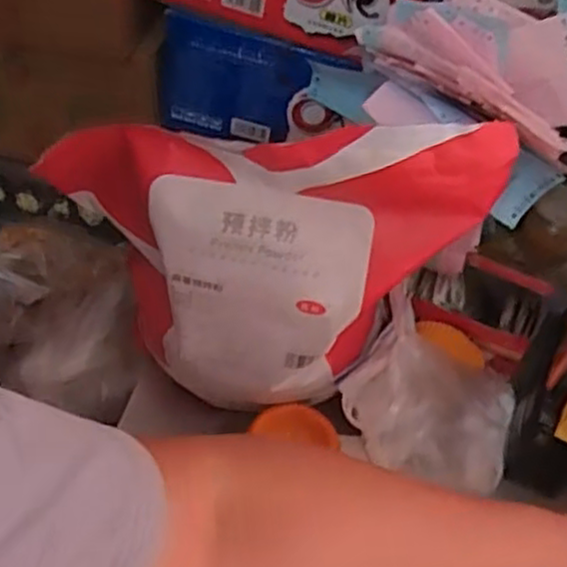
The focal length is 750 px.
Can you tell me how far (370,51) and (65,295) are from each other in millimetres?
421

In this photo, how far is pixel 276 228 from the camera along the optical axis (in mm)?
522

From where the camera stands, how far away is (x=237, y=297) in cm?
54.0

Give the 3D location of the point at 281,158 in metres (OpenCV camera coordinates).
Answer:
(-0.002, -0.083, 0.485)

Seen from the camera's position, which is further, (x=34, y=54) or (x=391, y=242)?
(x=34, y=54)

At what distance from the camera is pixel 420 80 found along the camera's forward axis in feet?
1.88

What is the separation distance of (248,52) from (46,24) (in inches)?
8.16

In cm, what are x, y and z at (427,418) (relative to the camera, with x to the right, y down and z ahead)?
(13.2, 12.3, 70.0)

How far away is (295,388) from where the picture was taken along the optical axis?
62.5 centimetres

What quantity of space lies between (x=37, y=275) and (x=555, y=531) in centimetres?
57.1

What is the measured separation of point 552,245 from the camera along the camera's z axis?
776 mm

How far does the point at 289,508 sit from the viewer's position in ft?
1.27

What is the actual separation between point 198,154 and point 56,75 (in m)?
0.35

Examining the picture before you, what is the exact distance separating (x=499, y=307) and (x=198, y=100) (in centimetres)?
36.6

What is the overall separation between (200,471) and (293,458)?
49 mm

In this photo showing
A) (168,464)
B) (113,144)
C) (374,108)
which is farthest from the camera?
(374,108)

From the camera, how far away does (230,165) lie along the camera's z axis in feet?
1.65

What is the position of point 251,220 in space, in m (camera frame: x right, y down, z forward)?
(-0.023, -0.045, 0.520)

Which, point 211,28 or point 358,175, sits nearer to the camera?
point 358,175

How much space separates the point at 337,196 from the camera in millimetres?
515

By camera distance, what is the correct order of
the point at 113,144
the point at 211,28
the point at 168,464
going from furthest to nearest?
the point at 211,28 → the point at 113,144 → the point at 168,464

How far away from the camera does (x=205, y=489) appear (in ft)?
1.27
